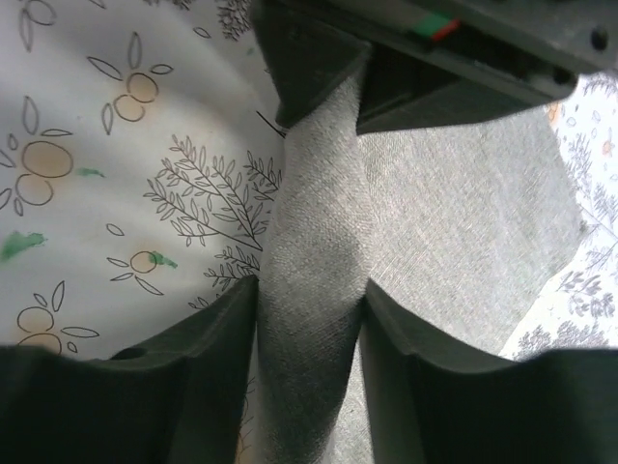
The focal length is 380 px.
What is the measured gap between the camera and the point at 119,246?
0.421 feet

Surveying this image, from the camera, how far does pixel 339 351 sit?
0.129 m

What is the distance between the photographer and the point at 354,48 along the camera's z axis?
0.233 feet

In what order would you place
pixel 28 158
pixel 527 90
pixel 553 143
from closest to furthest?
pixel 527 90
pixel 28 158
pixel 553 143

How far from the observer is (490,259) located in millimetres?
229

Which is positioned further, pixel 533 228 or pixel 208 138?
pixel 533 228

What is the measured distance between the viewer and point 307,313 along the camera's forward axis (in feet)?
0.416

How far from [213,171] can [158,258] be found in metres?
0.037

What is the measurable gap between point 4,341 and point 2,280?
20 mm

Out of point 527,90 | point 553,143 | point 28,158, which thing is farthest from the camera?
point 553,143

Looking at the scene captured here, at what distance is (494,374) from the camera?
0.043 m

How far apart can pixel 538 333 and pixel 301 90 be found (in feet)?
0.875

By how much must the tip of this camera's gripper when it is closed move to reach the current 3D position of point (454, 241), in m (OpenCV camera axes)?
(0.082, -0.016, 0.062)

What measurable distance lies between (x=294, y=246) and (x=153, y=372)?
0.249ft

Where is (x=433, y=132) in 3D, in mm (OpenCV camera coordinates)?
(62, -52, 190)

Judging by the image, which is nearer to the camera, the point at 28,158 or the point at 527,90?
the point at 527,90

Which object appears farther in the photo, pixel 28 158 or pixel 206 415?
pixel 28 158

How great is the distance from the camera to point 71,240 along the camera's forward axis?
0.398ft

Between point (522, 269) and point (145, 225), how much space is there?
0.761 ft

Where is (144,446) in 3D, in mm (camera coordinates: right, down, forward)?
(-25, 32, 58)

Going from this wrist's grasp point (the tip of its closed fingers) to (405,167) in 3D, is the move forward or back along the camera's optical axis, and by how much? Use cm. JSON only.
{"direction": "forward", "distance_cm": 3.5}

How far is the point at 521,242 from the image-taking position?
0.243m

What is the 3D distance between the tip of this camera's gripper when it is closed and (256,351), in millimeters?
33

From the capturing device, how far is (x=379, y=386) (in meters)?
0.102

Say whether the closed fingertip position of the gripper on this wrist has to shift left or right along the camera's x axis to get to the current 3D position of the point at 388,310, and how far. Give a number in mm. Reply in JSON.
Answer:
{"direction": "right", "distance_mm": 23}

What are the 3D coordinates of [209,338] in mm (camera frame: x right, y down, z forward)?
(-23, 23, 86)

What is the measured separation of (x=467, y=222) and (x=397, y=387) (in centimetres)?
15.7
